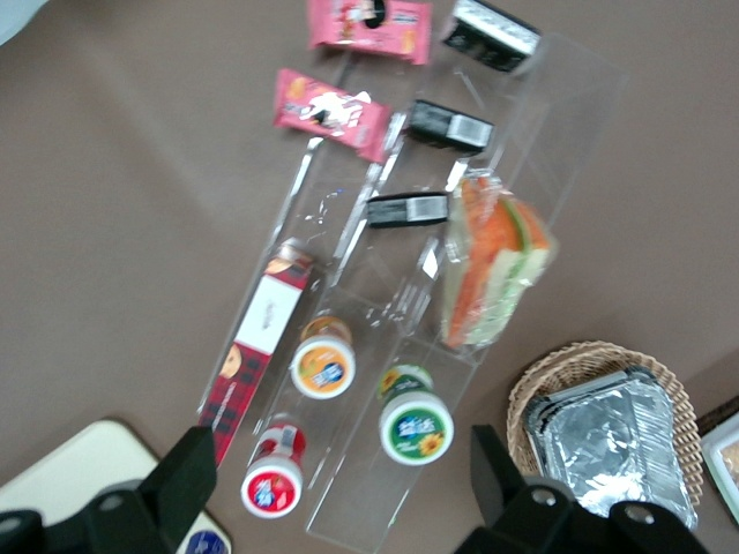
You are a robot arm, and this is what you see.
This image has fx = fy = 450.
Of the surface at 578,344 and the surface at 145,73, the surface at 578,344 is higher.
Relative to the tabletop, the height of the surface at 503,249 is 25.1 cm.
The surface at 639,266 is 0.0 cm above the tabletop.
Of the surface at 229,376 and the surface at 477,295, the surface at 229,376 is lower.
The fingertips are 39.9 cm off the tabletop.
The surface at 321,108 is 6.8 cm above the tabletop.
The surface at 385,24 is 6.6 cm above the tabletop.
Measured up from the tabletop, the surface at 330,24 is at 6.7 cm.
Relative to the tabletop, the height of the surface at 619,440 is 5.7 cm.
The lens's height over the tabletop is 54.1 cm.
